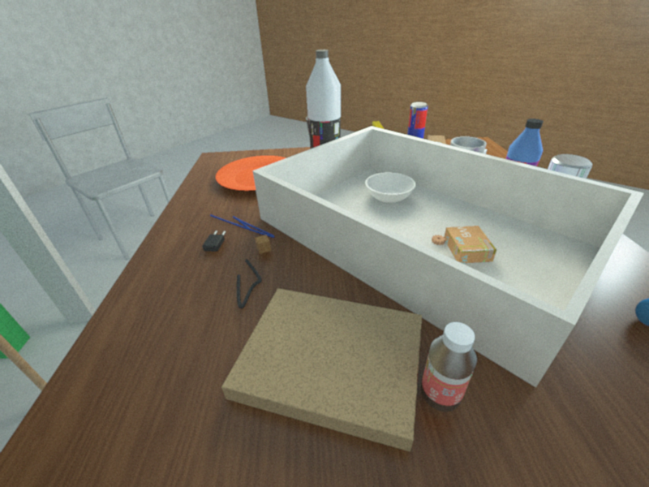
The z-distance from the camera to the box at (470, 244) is 61 centimetres.
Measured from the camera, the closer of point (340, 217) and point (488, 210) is point (340, 217).
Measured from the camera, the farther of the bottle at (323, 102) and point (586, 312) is the bottle at (323, 102).
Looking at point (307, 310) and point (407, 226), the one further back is point (407, 226).
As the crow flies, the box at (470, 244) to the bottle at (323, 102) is 50 centimetres.
